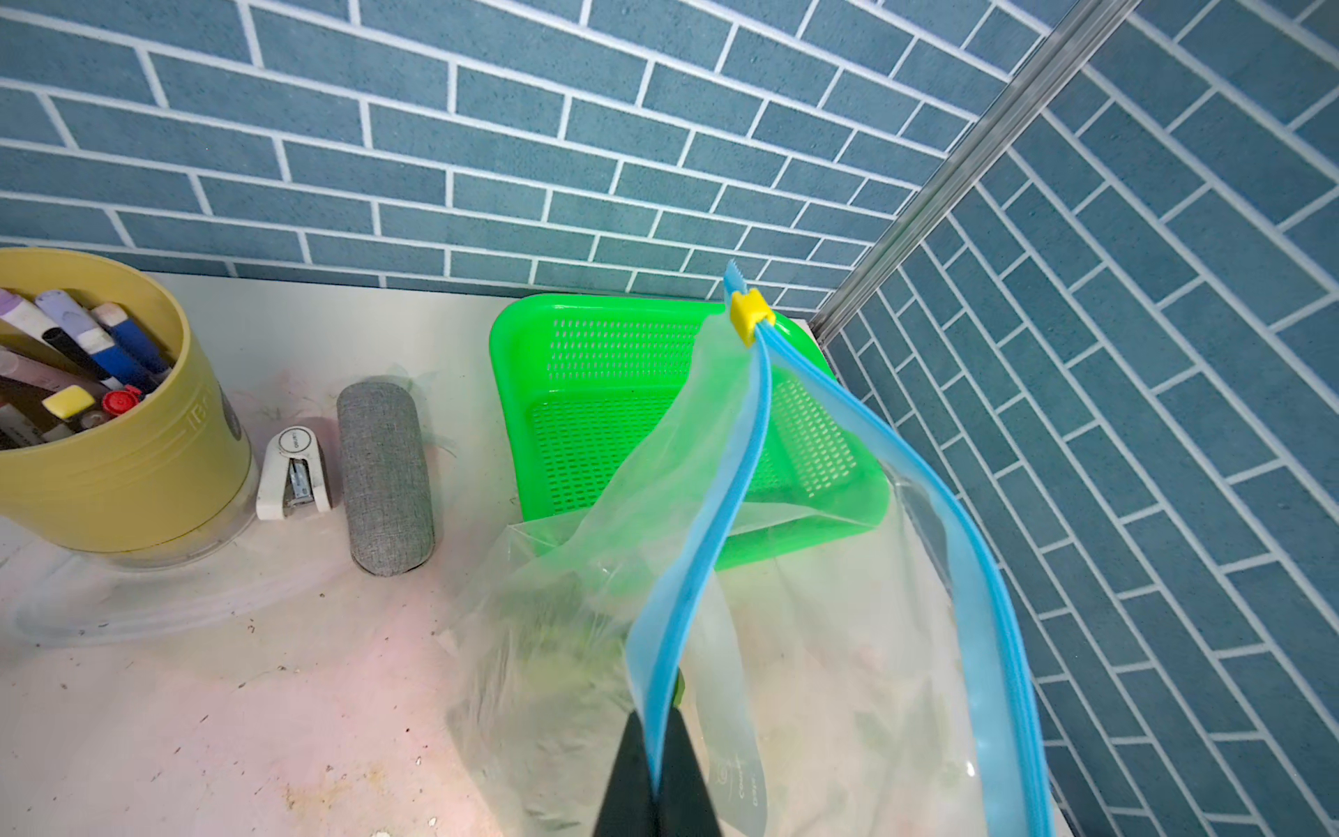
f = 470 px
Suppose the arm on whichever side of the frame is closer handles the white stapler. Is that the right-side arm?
no
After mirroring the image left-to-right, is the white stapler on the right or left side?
right
